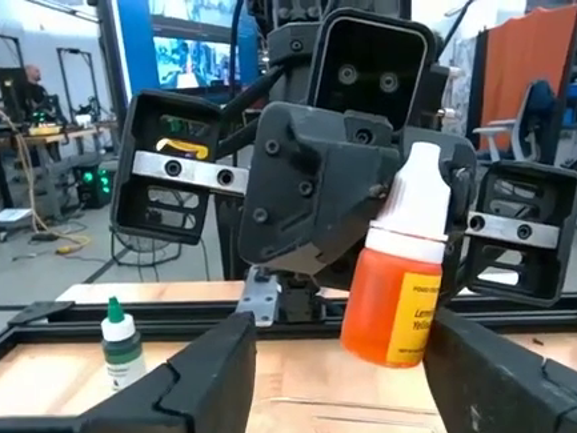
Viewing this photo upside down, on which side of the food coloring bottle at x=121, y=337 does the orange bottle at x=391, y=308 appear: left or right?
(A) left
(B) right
A
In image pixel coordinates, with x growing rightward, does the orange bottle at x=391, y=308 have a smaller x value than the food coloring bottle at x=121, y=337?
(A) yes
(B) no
B
